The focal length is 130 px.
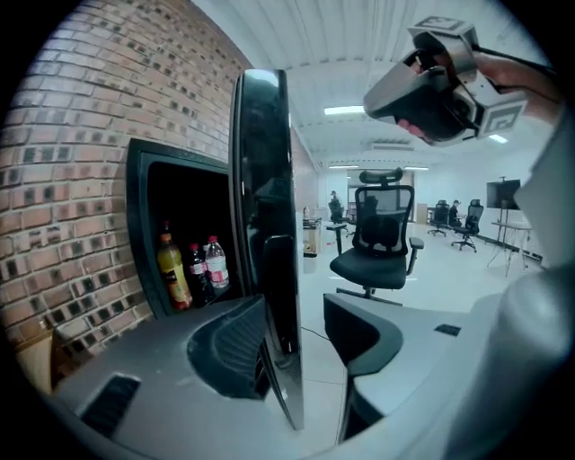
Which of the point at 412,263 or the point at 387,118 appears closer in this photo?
the point at 387,118

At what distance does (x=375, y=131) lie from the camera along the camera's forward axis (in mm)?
2838

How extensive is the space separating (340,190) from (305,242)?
3.33 m

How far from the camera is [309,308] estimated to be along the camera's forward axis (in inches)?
44.42

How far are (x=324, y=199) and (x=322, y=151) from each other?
1709 millimetres

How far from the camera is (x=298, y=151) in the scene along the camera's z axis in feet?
8.77

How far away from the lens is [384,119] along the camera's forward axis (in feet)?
0.39

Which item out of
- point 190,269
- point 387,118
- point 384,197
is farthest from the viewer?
point 384,197

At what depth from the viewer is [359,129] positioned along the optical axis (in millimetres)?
2884

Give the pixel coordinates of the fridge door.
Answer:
[266,225]

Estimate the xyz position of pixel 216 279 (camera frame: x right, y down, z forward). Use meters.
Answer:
(-0.244, 0.179, 0.400)

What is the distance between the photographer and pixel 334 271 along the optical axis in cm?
89.1

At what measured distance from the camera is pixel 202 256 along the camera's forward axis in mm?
390

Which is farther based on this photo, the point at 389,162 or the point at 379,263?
the point at 389,162

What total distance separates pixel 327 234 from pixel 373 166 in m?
3.80

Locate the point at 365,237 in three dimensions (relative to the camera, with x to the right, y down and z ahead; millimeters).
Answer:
(663, 104, 1121)

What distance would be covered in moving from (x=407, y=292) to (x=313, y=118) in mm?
3637

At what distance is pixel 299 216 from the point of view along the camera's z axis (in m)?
1.52
